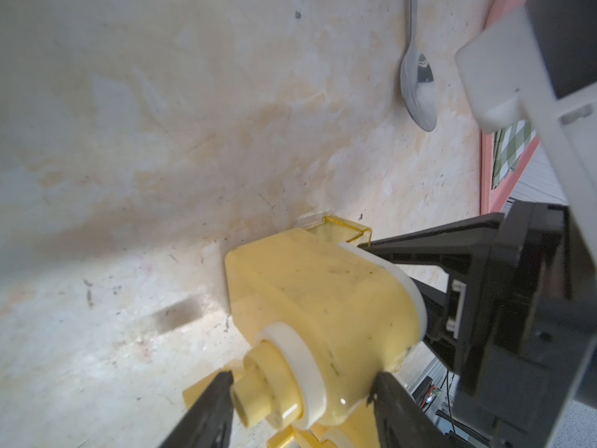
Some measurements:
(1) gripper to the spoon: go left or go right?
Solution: Right
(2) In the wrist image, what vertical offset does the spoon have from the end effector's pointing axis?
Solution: Up: 0.091 m
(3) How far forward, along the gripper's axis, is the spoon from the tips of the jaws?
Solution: 0.140 m
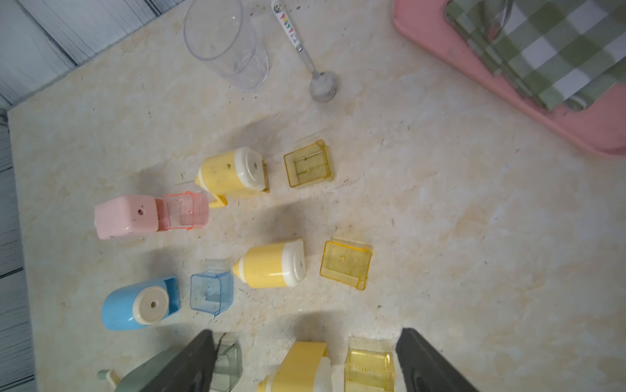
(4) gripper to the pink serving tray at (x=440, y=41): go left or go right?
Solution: Right
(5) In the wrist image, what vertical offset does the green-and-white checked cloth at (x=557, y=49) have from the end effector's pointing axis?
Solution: Up: 0.121 m
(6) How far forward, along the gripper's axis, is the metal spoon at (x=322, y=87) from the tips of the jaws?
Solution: 0.276 m
